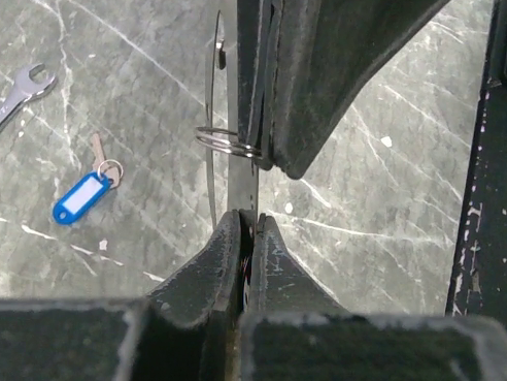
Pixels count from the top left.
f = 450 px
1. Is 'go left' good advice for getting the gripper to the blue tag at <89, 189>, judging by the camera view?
yes
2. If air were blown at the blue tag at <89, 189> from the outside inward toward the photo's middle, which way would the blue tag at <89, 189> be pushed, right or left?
right
